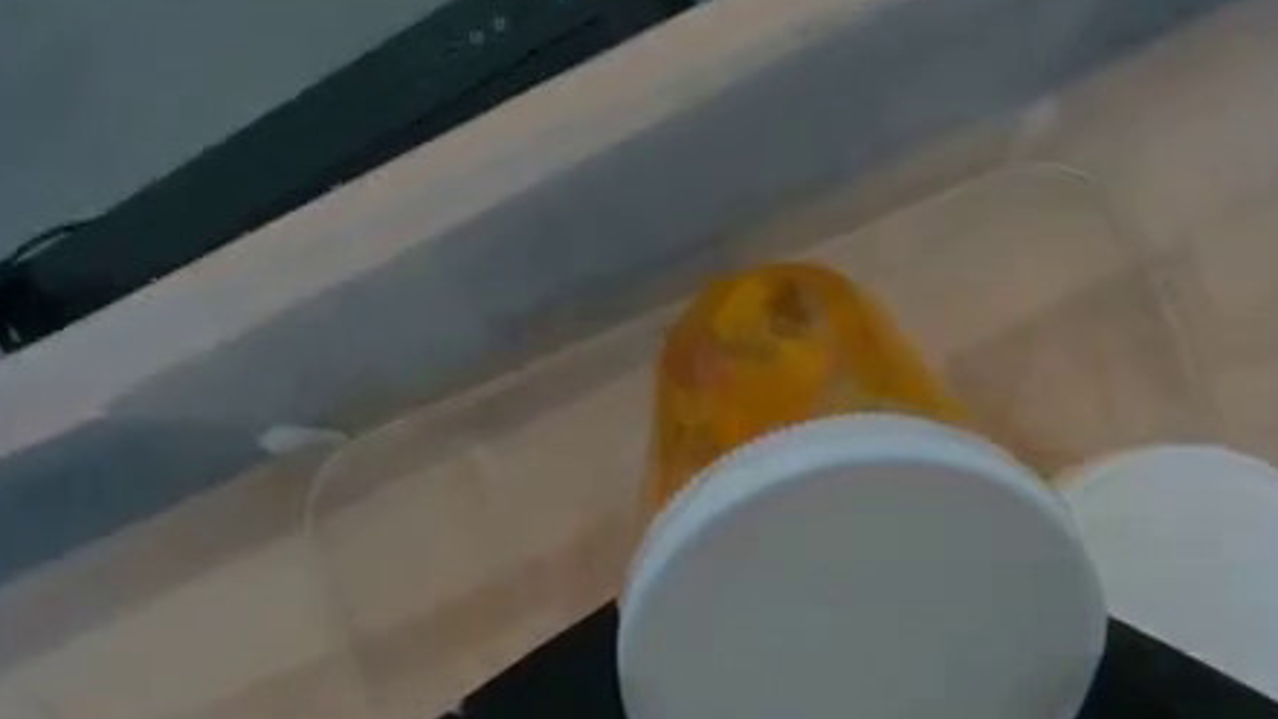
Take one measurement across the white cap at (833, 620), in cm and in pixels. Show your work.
True size ~ 4.2 cm
Endpoints: (624, 609), (1101, 635)
Apparent size = sqrt((1101 - 624)**2 + (635 - 609)**2) = 478 px
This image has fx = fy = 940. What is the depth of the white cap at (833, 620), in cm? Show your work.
Distance from the camera = focal length * true size / apparent size = 940 * 4.2 / 478 = 8.3 cm
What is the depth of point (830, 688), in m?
0.08
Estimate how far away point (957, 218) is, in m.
0.17
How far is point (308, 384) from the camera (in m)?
0.18
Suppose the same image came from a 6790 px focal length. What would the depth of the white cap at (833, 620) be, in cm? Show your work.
Distance from the camera = focal length * true size / apparent size = 6790 * 4.2 / 478 = 59.7 cm
